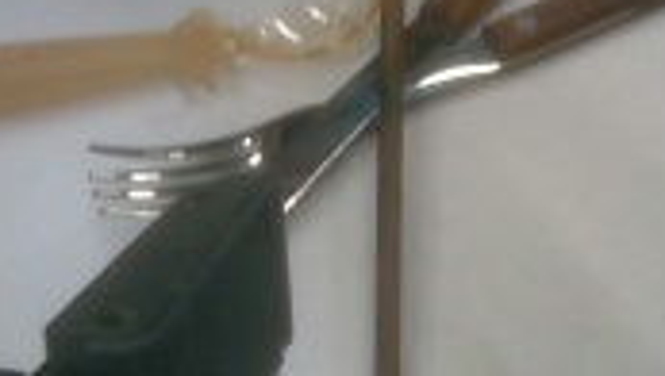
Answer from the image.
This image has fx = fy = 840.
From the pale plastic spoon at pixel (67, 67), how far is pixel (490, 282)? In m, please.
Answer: 0.129 meters
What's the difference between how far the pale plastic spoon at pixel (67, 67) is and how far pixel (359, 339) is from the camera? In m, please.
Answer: 0.048 meters
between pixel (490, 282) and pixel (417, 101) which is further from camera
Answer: pixel (417, 101)
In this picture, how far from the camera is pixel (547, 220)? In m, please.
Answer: 0.197 meters
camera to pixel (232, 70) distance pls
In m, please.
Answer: 0.242 meters
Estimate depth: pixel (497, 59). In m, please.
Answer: 0.219 meters
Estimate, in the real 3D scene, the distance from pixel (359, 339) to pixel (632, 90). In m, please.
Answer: 0.096 meters
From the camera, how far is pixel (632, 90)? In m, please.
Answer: 0.212 meters
